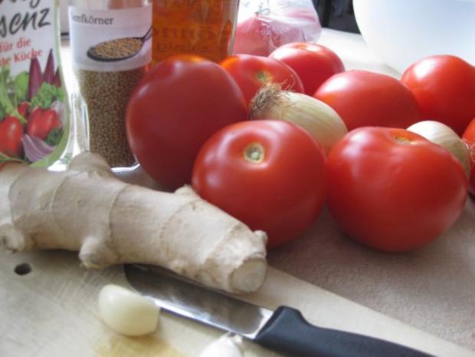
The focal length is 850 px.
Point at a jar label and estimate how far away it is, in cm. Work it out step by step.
Pixel: (110, 38)
Endpoints: (70, 39), (150, 38)
Apparent size = sqrt((150 - 70)^2 + (39 - 38)^2) = 80 px
Real size ≈ 4.5 cm
Distance from the camera = focal length * real size / apparent size = 850 * 4.5 / 80 = 47.8 cm
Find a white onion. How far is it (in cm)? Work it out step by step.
Pixel: (299, 114)
Endpoints: (256, 95), (345, 133)
Apparent size = sqrt((345 - 256)^2 + (133 - 95)^2) = 97 px
Real size ≈ 5.7 cm
Distance from the camera = focal length * real size / apparent size = 850 * 5.7 / 97 = 49.9 cm
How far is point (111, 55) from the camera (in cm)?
48.5
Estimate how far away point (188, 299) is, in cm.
40.1
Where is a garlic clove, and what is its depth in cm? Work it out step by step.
Pixel: (127, 311)
Endpoints: (99, 295), (155, 326)
Apparent size = sqrt((155 - 99)^2 + (326 - 295)^2) = 64 px
Real size ≈ 2.9 cm
Distance from the camera = focal length * real size / apparent size = 850 * 2.9 / 64 = 38.5 cm
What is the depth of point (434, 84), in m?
0.558
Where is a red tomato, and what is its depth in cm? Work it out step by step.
Pixel: (393, 188)
Endpoints: (329, 170), (462, 206)
Apparent size = sqrt((462 - 329)^2 + (206 - 170)^2) = 138 px
Real size ≈ 7.3 cm
Distance from the camera = focal length * real size / apparent size = 850 * 7.3 / 138 = 45.0 cm
